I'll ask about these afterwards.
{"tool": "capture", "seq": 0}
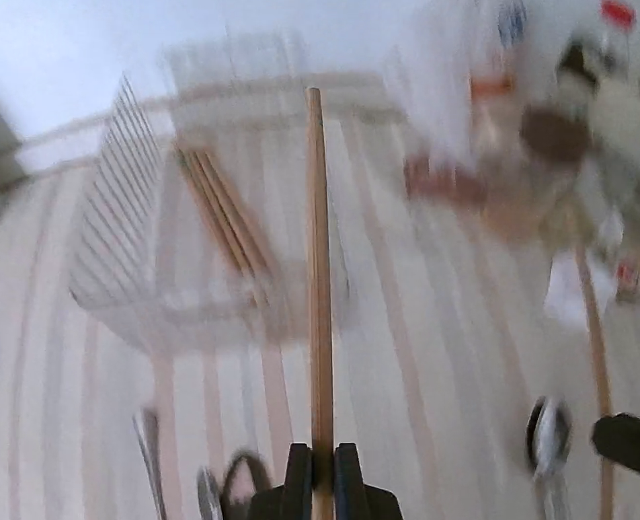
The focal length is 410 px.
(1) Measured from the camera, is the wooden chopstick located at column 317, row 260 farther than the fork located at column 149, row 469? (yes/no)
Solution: no
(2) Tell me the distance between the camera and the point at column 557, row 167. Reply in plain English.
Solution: In this image, the depth of the point at column 557, row 167 is roughly 27.6 cm.
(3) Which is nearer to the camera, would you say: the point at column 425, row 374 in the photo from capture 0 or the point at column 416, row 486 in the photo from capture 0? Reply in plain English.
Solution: Checking the point at column 425, row 374 in the photo from capture 0 against the point at column 416, row 486 in the photo from capture 0, the one with less depth is the point at column 416, row 486 in the photo from capture 0.
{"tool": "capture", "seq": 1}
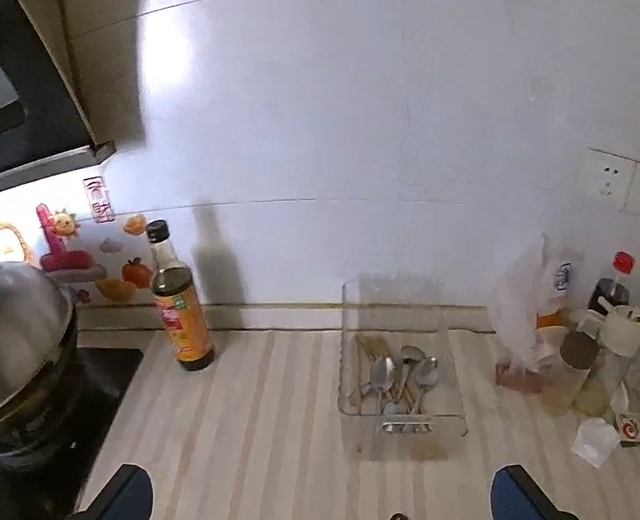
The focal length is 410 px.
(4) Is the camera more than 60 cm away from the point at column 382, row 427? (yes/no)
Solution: no
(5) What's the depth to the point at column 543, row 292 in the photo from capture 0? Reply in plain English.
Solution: Along the camera's viewing axis, the point at column 543, row 292 in the photo from capture 0 is 32.5 cm out.
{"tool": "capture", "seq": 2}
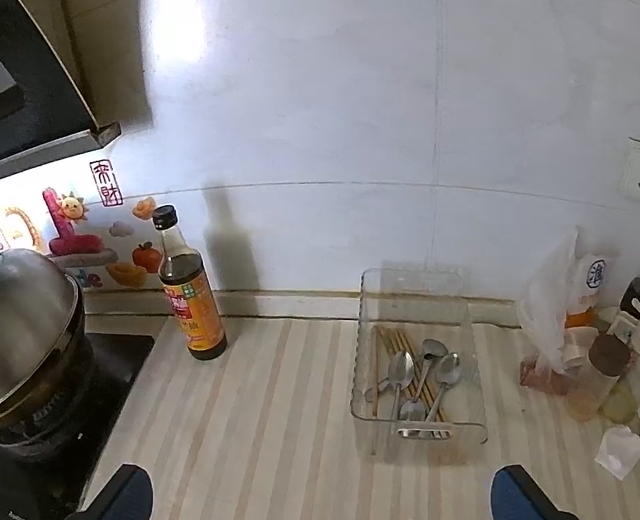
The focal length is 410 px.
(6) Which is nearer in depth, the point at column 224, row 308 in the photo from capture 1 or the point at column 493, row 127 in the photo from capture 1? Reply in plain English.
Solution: Between the point at column 493, row 127 in the photo from capture 1 and the point at column 224, row 308 in the photo from capture 1, the nearer to the camera turns out to be the point at column 493, row 127 in the photo from capture 1.
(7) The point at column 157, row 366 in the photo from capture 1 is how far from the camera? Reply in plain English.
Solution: The image puts the point at column 157, row 366 in the photo from capture 1 at a depth of 61.5 cm.
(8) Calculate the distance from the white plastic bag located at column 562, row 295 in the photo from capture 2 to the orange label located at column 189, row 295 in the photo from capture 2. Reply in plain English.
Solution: The Euclidean distance from the white plastic bag located at column 562, row 295 in the photo from capture 2 to the orange label located at column 189, row 295 in the photo from capture 2 measures 48.6 cm.
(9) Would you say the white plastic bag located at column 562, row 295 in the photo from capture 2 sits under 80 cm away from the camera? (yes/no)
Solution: yes
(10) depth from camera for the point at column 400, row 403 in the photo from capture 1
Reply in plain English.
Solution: The distance from the camera to the point at column 400, row 403 in the photo from capture 1 is 53.0 cm.
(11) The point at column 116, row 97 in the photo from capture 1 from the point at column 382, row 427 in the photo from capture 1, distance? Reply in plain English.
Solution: The straight-line distance between the point at column 116, row 97 in the photo from capture 1 and the point at column 382, row 427 in the photo from capture 1 is 54.1 cm.
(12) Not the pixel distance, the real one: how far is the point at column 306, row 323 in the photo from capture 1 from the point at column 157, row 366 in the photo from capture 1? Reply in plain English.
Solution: The distance of the point at column 306, row 323 in the photo from capture 1 from the point at column 157, row 366 in the photo from capture 1 is about 25.5 cm.
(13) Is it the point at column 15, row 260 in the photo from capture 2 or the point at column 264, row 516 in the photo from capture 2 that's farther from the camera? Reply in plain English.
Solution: Seen from the camera, of the point at column 15, row 260 in the photo from capture 2 and the point at column 264, row 516 in the photo from capture 2 the further one is the point at column 15, row 260 in the photo from capture 2.
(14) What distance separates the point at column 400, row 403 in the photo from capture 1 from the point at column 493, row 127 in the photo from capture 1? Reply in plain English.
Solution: The segment joining the point at column 400, row 403 in the photo from capture 1 and the point at column 493, row 127 in the photo from capture 1 has a length of 39.0 cm.
